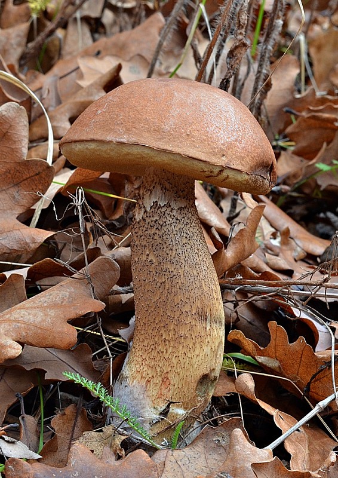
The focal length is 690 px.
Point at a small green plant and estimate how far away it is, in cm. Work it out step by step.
Pixel: (113, 405)
Edge pixels: (64, 371), (162, 447)
Size in pixels = √((162 − 64)² + (447 − 371)²) = 124 px
Physical size ≈ 5.2 cm
Depth = focal length × physical size ÷ size in pixels = 690 × 5.2 ÷ 124 = 28.9 cm
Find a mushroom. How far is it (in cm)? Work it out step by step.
Pixel: (171, 227)
Edge pixels: (168, 78), (171, 431)
Size in pixels = √((171 − 168)² + (431 − 78)²) = 353 px
Physical size ≈ 15.6 cm
Depth = focal length × physical size ÷ size in pixels = 690 × 15.6 ÷ 353 = 30.5 cm
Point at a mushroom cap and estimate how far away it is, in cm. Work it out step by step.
Pixel: (174, 135)
Edge pixels: (74, 123), (271, 148)
Size in pixels = √((271 − 74)² + (148 − 123)²) = 199 px
Physical size ≈ 7.9 cm
Depth = focal length × physical size ÷ size in pixels = 690 × 7.9 ÷ 199 = 27.4 cm
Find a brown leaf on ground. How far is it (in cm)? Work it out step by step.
Pixel: (57, 361)
Edge pixels: (6, 360), (92, 364)
Size in pixels = √((92 − 6)² + (364 − 360)²) = 86 px
Physical size ≈ 3.9 cm
Depth = focal length × physical size ÷ size in pixels = 690 × 3.9 ÷ 86 = 31.3 cm
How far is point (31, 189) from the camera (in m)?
0.361
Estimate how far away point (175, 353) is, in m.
0.304
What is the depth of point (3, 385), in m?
0.304
